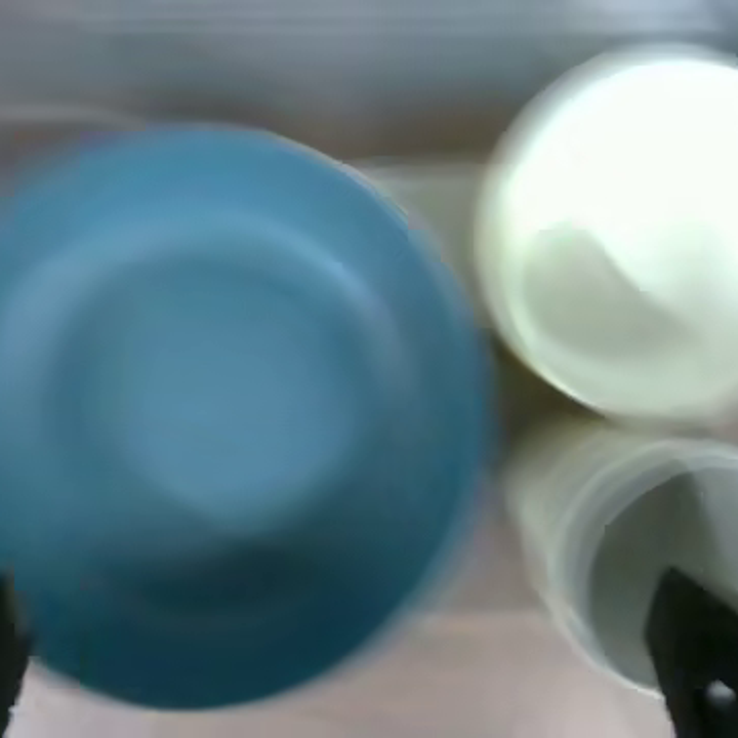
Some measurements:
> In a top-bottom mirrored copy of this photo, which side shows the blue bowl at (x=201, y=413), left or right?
left
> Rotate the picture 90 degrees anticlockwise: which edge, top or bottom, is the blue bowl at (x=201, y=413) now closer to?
bottom
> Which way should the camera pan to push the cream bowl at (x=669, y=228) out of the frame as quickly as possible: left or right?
left
